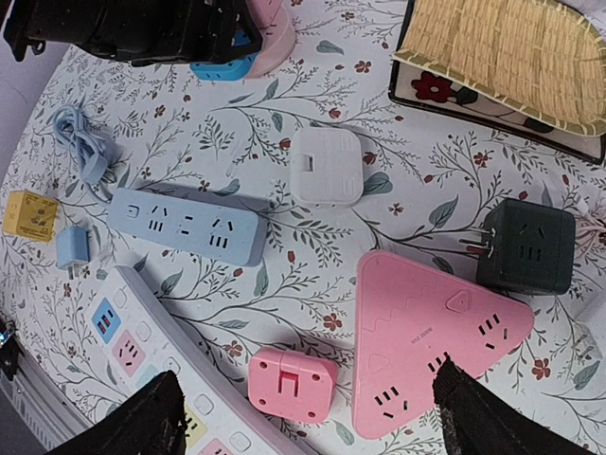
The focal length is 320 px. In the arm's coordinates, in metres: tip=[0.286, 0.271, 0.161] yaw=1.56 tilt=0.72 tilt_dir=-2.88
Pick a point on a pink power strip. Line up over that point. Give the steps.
Pink power strip: pixel (421, 317)
Spot straight below the gripper: (349, 345)
Gap right in the image ≈ 0.048 m
Gap up in the image ≈ 0.017 m
Image right, in the arm's axes = (cos(yaw), sin(yaw)) = (cos(1.56), sin(1.56)) = (0.011, 1.000)
Image up, in the arm's axes = (-sin(yaw), cos(yaw)) = (-1.000, 0.011)
Move = gap right · image right + gap up · image up = 0.048 · (0.011, 1.000) + 0.017 · (-1.000, 0.011) = (-0.016, 0.048) m
New position = tip + move = (0.286, 0.271) + (-0.016, 0.048) = (0.270, 0.319) m
Distance to move = √((-0.016)² + 0.048²) = 0.051 m
Lined up already (within 0.02 m)? 0.051 ≥ 0.02, so no
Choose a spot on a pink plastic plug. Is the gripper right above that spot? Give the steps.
Pink plastic plug: pixel (291, 384)
Spot straight below the gripper: (349, 345)
Gap right in the image ≈ -0.045 m
Gap up in the image ≈ -0.030 m
Image right, in the arm's axes = (cos(yaw), sin(yaw)) = (cos(1.56), sin(1.56)) = (0.011, 1.000)
Image up, in the arm's axes = (-sin(yaw), cos(yaw)) = (-1.000, 0.011)
Move = gap right · image right + gap up · image up = -0.045 · (0.011, 1.000) + (-0.030) · (-1.000, 0.011) = (0.030, -0.045) m
New position = tip + move = (0.286, 0.271) + (0.030, -0.045) = (0.316, 0.226) m
Distance to move = √(0.030² + (-0.045)²) = 0.054 m
Lined up (within 0.02 m)? 0.054 ≥ 0.02, so no
